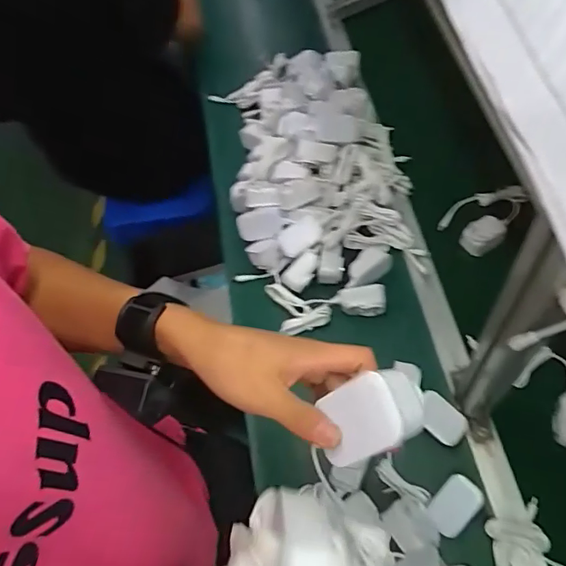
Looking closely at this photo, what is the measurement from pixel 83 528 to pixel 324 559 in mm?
146

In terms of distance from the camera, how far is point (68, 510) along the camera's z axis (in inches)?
10.81

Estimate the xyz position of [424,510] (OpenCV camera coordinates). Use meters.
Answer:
(0.177, 0.278, 0.556)

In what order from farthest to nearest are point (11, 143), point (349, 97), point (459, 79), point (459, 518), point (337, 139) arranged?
1. point (11, 143)
2. point (459, 79)
3. point (349, 97)
4. point (337, 139)
5. point (459, 518)

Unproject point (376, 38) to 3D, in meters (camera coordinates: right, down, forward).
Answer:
(0.219, -0.549, 1.076)

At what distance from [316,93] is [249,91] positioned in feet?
0.58

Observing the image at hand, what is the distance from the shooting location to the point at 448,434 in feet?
1.94

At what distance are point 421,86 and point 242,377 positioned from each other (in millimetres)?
993

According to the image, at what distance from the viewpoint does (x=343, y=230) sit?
759 millimetres

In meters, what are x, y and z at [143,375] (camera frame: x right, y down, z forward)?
(-0.092, 0.065, 0.342)

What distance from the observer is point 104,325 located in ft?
1.25

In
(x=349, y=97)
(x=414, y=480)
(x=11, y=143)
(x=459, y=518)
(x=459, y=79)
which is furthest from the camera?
(x=11, y=143)

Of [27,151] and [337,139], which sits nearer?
[337,139]

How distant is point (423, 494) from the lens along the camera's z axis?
585mm

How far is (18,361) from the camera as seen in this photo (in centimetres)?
28.3

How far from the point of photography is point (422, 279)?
73.1 centimetres

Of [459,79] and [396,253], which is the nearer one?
[396,253]

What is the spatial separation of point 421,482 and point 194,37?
1.01 metres

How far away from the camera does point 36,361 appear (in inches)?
11.77

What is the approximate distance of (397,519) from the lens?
54.6 cm

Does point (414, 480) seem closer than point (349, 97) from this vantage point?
Yes

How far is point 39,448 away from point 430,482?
0.49 metres

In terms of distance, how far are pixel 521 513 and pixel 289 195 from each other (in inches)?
21.97
